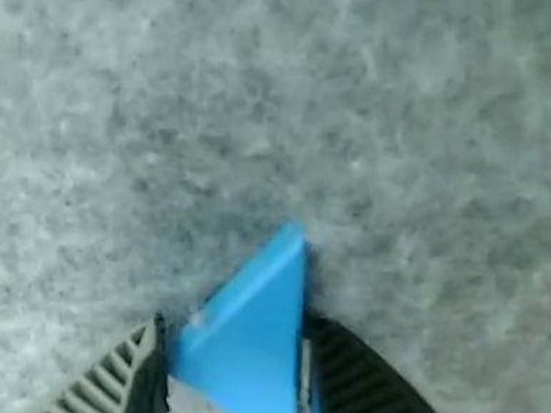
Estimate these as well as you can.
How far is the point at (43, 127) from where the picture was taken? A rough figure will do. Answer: 4 inches
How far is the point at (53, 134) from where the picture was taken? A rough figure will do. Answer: 4 inches
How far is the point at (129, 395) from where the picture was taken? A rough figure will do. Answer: 4 inches
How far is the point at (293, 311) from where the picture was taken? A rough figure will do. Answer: 4 inches
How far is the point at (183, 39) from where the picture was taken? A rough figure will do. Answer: 4 inches
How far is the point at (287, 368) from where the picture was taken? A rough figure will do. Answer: 5 inches
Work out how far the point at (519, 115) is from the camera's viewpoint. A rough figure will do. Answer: 4 inches
